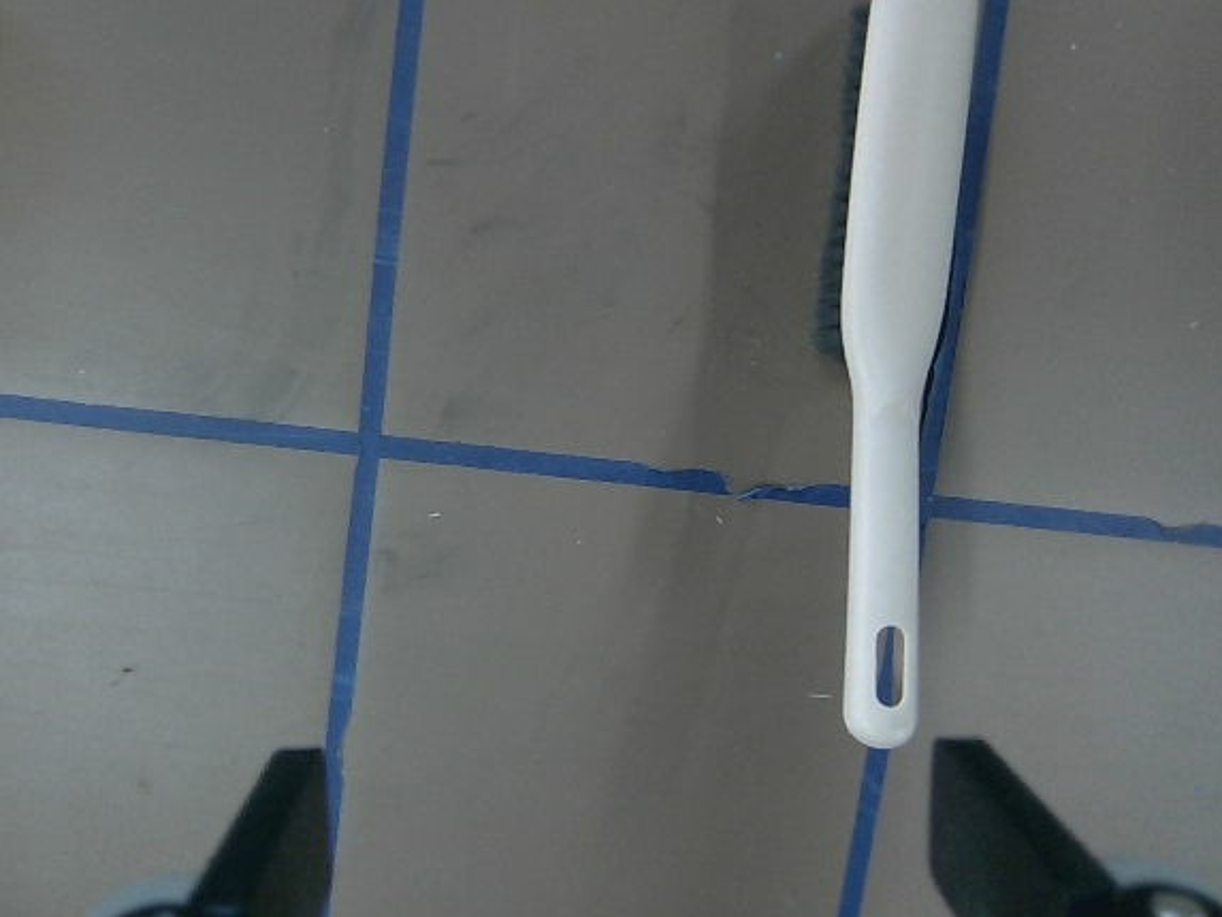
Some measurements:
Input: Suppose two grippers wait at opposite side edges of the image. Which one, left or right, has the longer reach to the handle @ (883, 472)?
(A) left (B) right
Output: A
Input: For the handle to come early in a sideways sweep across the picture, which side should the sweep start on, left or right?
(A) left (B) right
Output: B
